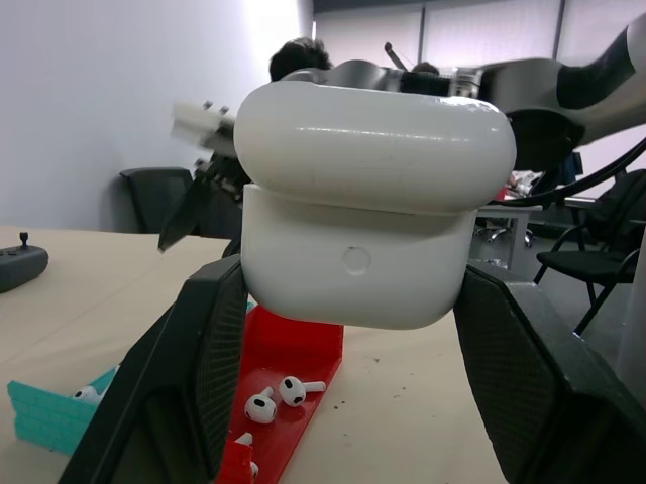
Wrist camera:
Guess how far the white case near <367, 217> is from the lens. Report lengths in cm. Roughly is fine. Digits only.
8
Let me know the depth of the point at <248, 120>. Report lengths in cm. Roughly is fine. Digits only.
8
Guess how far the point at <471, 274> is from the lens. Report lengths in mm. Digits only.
88
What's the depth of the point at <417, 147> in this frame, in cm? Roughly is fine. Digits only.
7
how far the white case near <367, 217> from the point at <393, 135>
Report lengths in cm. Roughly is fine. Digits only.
2
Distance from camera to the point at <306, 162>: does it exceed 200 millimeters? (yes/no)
No
